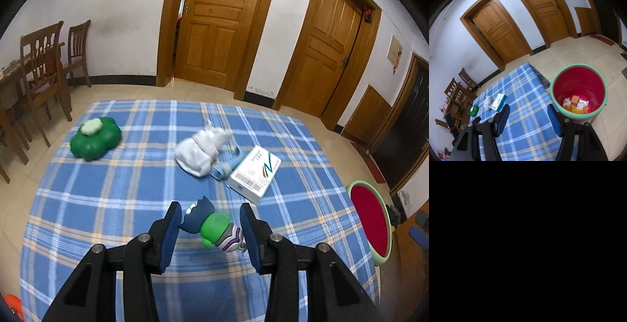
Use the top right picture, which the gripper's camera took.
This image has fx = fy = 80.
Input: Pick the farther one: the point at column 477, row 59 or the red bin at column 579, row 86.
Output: the point at column 477, row 59
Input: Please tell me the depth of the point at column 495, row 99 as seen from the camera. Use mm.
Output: 394 millimetres
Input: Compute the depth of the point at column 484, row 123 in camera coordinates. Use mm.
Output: 66 millimetres
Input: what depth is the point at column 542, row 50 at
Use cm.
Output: 167.5 centimetres
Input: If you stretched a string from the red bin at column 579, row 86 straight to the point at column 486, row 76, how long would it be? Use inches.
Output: 90.2 inches
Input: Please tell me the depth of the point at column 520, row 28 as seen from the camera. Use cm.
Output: 124.4 centimetres
